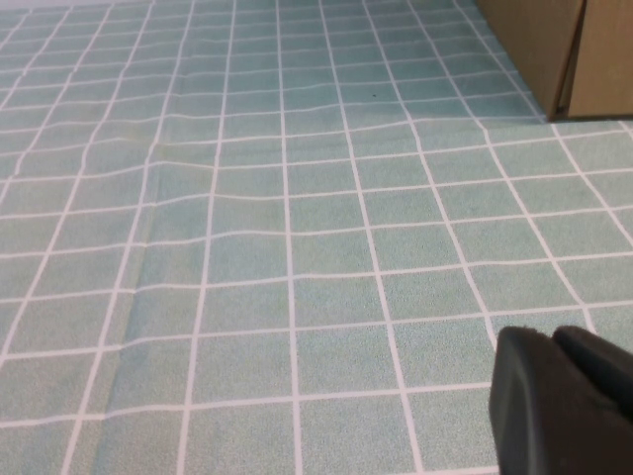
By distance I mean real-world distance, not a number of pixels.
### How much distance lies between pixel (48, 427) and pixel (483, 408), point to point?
About 18.3 centimetres.

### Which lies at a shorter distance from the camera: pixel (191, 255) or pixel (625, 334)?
Pixel (625, 334).

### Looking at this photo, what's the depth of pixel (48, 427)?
About 25.5 centimetres.

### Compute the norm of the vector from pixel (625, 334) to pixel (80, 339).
About 25.7 centimetres.

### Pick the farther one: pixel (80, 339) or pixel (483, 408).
Pixel (80, 339).

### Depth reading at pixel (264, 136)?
About 43.2 centimetres.

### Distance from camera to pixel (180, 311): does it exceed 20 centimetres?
Yes.

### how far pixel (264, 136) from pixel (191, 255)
About 13.4 centimetres.

